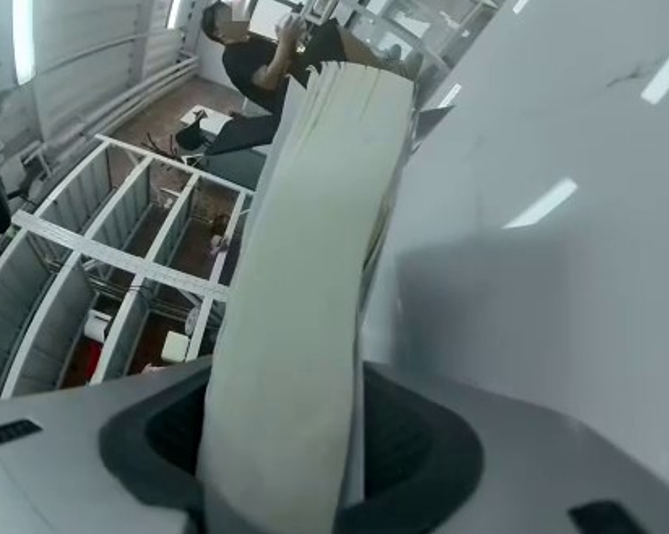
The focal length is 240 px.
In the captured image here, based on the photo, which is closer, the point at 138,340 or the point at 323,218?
the point at 323,218

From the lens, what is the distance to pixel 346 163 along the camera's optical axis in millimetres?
91

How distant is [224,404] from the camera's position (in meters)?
0.07

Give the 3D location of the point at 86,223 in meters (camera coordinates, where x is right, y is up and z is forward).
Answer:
(-2.295, 0.358, 1.575)

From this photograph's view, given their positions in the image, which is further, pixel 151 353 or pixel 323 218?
pixel 151 353

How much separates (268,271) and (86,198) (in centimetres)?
261.4

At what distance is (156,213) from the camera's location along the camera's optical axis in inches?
81.58

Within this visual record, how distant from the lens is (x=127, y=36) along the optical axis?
1.63 m

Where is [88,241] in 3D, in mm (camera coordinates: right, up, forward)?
(-1520, 125, 1069)

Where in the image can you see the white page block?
(301, 366)

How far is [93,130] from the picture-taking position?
1754 millimetres

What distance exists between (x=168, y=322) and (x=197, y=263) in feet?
2.10

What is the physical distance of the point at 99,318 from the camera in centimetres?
114.3

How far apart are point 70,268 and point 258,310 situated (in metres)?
1.77

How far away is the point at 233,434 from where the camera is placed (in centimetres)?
6.9

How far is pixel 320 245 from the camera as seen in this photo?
8.6 cm

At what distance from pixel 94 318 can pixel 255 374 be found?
184.9 centimetres
